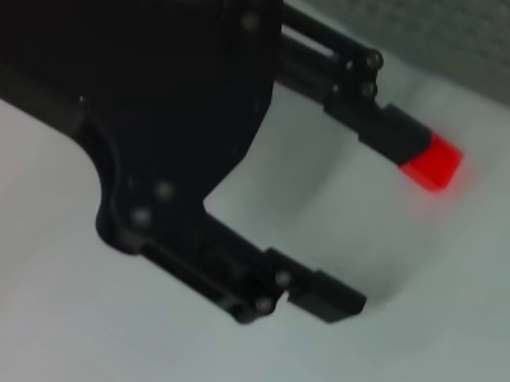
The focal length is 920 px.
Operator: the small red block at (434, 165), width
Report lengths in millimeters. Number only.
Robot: 18
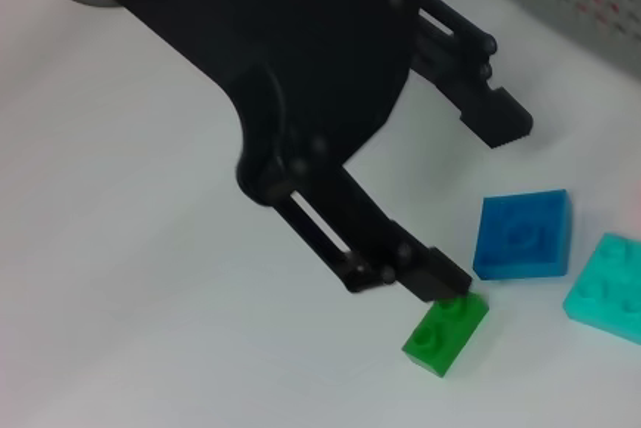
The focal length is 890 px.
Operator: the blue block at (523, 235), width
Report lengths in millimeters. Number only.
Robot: 33
